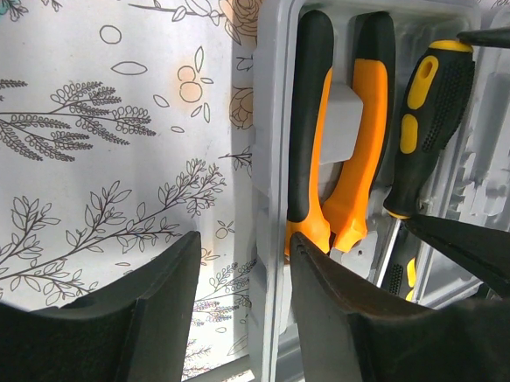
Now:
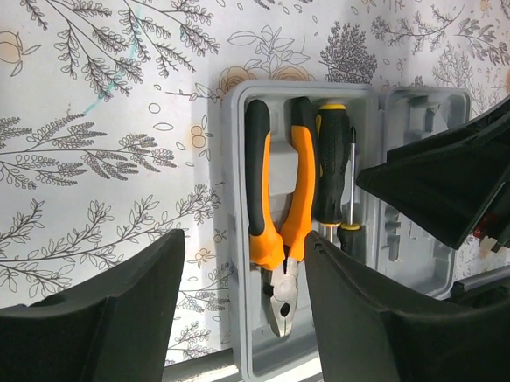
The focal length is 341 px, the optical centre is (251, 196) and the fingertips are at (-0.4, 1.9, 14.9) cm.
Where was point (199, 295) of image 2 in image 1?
[197, 306]
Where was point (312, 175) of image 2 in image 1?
[381, 135]
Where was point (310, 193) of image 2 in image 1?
[374, 162]
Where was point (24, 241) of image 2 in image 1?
out of view
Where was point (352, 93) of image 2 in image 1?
[444, 9]
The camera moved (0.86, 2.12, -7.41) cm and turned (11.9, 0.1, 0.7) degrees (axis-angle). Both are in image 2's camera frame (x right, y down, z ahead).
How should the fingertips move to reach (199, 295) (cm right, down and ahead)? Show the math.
Same point in image 1: (197, 306)
Lens distortion: small
Corrected for the turn = (197, 306) rotated by (-11.9, -0.1, -0.7) degrees = (193, 392)
Shift in y = 392 - 295 = 97 px
Pixels from centre = 392 - 196 = 196 px
Depth = (focal length · move down - pixels from centre · move ahead) / shift = (341 · 2.12 - 196 · (-7.41)) / 97 = (722.92 - (-1452.36)) / 97 = 2175.28 / 97 = 22.4 cm
Right of the camera = (x - centre x) · depth / focal length = (199 - 251) · 22.4 / 341 = -3.4 cm
Down from the camera = (y - centre y) · depth / focal length = (295 - 196) · 22.4 / 341 = 6.5 cm
Offset = (right, down, depth) - fingertips = (-3.4, 6.5, 22.4) - (-0.4, 1.9, 14.9) = (-3.0, 4.6, 7.5) cm
Between the fingers? no
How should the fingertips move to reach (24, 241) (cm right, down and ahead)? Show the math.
Same point in image 1: out of view, so can't triangulate
Depth by eye ≈ 16.8 cm
Right of the camera = (x - centre x) · depth / focal length = (24 - 251) · 16.8 / 341 = -11.2 cm
Down from the camera = (y - centre y) · depth / focal length = (241 - 196) · 16.8 / 341 = 2.2 cm
Offset = (right, down, depth) - fingertips = (-11.2, 2.2, 16.8) - (-0.4, 1.9, 14.9) = (-10.8, 0.3, 1.9) cm
Between the fingers? no
